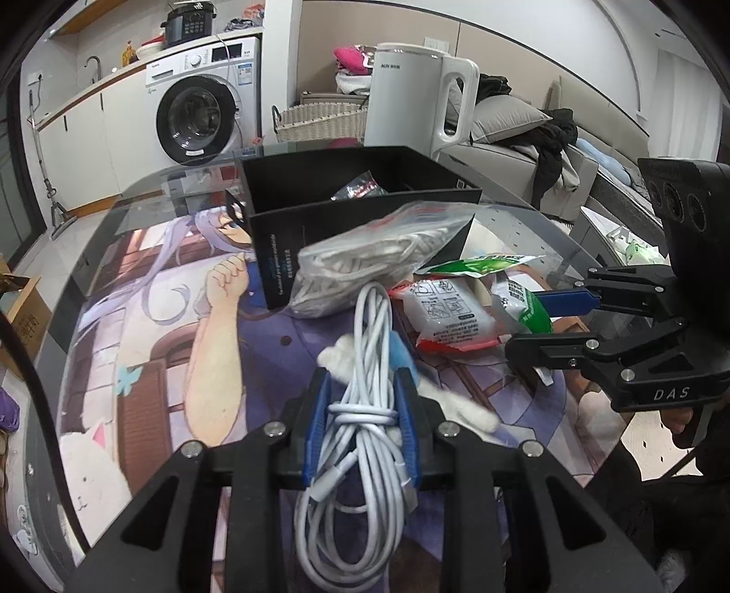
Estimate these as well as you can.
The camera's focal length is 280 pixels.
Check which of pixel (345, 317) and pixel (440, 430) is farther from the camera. Pixel (345, 317).
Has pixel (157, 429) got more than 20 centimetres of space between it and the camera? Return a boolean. False
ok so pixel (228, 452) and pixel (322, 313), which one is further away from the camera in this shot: Pixel (322, 313).
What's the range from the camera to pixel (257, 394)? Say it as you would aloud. Fifteen centimetres.
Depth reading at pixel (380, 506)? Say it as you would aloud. Eight centimetres.
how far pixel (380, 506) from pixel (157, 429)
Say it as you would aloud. Thirteen centimetres.
